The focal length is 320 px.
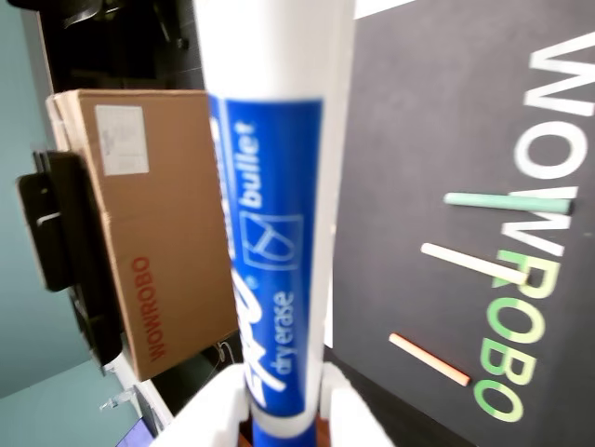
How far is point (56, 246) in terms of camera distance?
38.8 centimetres

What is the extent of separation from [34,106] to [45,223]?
2.115 meters

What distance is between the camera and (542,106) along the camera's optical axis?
215 millimetres

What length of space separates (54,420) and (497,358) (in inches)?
98.02

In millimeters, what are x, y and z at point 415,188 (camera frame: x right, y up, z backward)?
(109, 36, -296)

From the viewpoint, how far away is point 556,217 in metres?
0.224

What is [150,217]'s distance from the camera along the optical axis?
1.333 feet

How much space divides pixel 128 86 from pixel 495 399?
2.256 metres

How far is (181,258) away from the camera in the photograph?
1.480ft

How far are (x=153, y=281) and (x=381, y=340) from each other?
0.300m

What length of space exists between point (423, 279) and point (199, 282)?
31.8 cm

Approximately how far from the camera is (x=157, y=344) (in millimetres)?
461

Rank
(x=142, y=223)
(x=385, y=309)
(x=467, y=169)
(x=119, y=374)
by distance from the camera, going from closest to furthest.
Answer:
(x=467, y=169) < (x=385, y=309) < (x=142, y=223) < (x=119, y=374)

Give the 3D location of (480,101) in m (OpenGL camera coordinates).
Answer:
(0.138, 0.094, -0.241)

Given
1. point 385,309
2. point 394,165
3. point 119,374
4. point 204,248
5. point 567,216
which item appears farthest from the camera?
point 119,374

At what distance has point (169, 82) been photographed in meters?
1.924

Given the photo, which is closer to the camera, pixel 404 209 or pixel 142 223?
pixel 404 209

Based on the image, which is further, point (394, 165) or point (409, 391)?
point (409, 391)

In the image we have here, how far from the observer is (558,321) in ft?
0.779

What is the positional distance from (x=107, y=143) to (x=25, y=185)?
10.6cm

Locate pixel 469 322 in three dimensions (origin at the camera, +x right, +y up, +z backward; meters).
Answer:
(0.155, -0.084, -0.290)

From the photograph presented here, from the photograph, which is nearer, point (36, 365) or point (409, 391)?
point (409, 391)

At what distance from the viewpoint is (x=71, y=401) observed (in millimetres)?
1972
